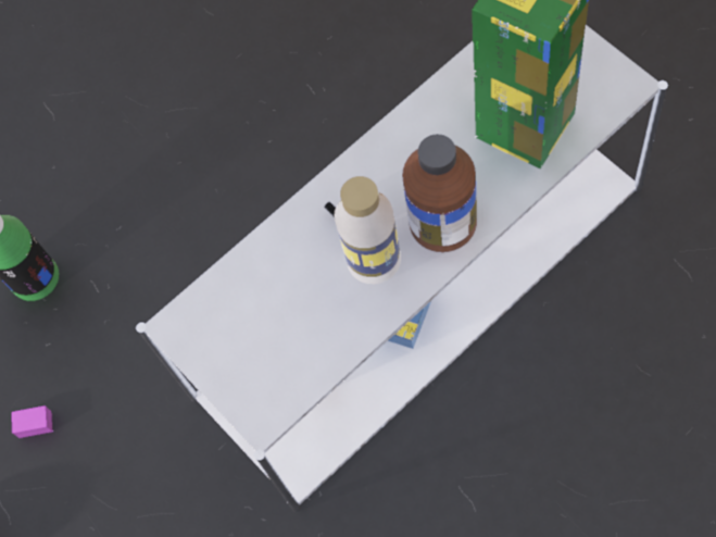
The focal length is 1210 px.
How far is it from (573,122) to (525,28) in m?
0.207

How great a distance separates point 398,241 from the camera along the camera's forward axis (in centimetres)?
102.7

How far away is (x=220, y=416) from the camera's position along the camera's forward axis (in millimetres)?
1227

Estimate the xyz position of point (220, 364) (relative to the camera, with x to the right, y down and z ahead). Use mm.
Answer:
(-118, 82, 1037)

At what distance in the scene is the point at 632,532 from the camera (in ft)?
3.761

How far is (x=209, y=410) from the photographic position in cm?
123.1

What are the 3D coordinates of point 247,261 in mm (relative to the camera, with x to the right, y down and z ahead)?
(-98, -6, 1073)

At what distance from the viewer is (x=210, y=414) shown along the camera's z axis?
1.237m

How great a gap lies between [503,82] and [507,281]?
31.8 cm

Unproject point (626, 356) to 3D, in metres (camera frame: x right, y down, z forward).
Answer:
(0.270, 0.088, 1.216)

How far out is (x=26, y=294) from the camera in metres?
1.291

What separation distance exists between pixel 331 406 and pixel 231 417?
0.218m

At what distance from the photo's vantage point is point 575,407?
1.200 metres

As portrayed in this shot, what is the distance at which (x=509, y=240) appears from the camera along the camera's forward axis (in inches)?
50.02

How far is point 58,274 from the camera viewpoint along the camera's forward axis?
131.5 cm

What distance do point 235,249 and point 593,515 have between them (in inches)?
16.84

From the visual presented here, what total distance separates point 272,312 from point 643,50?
22.51 inches
